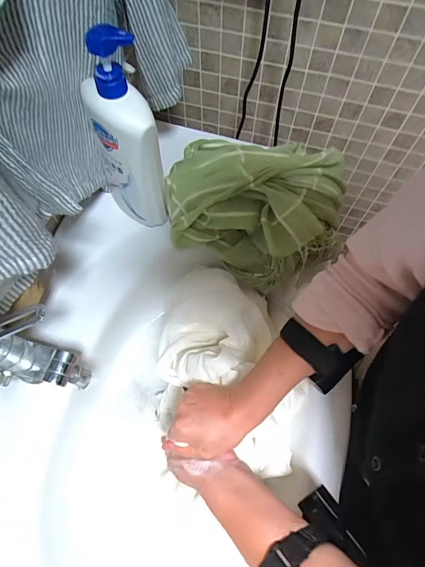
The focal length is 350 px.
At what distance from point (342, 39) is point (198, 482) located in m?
0.690

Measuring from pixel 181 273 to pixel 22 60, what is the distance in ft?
1.153

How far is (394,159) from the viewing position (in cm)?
75.6

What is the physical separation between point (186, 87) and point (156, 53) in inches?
11.37

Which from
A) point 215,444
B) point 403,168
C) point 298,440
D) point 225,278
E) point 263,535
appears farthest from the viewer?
point 403,168

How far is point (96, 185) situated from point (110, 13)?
0.715 feet

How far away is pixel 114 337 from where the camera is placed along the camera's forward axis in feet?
1.937

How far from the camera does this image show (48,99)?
0.399 meters

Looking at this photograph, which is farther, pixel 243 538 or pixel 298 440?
pixel 298 440

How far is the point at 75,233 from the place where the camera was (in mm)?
582

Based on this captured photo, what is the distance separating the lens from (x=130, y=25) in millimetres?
448

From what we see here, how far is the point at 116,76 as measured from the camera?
0.393 metres

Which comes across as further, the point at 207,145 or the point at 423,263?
the point at 207,145

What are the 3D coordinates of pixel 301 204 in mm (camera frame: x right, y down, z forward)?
(125, -110, 492)

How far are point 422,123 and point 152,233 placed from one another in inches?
21.58

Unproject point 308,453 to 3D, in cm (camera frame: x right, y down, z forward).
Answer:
(12.7, 22.4, 45.5)

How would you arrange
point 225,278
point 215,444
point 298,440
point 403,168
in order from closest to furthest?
point 215,444 → point 298,440 → point 225,278 → point 403,168

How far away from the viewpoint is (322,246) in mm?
508

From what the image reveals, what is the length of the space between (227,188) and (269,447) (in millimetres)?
365

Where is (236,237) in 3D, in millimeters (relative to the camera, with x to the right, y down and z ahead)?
(38, -72, 550)

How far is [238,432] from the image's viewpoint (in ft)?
1.274

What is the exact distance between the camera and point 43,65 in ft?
1.254

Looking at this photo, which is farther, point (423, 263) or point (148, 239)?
point (148, 239)
